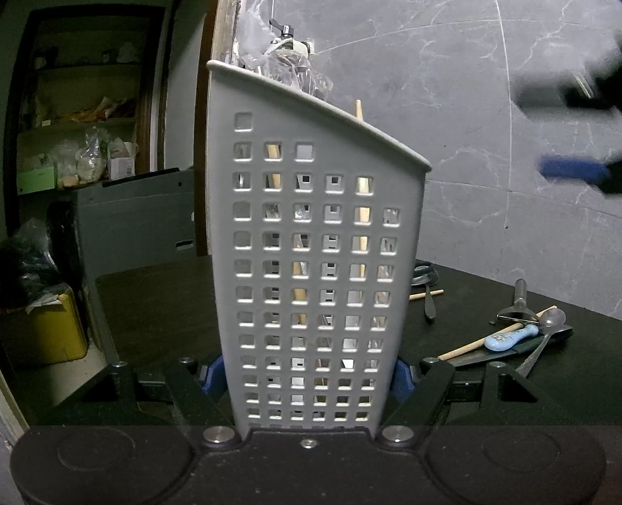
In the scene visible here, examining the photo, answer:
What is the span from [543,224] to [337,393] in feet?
1.363

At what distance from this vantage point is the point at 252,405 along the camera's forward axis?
104 millimetres

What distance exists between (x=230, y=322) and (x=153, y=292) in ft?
0.938

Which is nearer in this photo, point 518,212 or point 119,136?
point 518,212

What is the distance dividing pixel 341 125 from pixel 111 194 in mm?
1004

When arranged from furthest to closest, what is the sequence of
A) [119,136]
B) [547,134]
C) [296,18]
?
[119,136] > [296,18] > [547,134]

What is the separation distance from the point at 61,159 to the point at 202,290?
5.528ft

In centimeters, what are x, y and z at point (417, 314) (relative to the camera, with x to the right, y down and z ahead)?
(10.9, 6.3, 29.7)

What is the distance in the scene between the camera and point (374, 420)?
4.24 inches

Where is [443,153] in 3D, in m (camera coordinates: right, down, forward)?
(0.214, -0.164, 0.448)

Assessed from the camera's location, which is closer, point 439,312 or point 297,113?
point 297,113

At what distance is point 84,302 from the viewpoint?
3.394 feet

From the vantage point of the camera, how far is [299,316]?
96 mm

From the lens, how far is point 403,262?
3.53 inches

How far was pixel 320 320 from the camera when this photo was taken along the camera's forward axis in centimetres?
9.6

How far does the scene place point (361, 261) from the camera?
89 millimetres

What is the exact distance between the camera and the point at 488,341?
8.70 inches

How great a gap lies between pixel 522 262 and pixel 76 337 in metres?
1.663

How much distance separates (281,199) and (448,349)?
213 millimetres

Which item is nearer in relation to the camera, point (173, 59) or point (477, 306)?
point (477, 306)

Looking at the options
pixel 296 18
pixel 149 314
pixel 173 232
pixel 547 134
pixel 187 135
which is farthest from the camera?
pixel 187 135

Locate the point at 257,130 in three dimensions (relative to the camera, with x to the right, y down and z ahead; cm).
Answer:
(-1.4, -3.3, 7.7)

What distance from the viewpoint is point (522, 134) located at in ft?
1.129
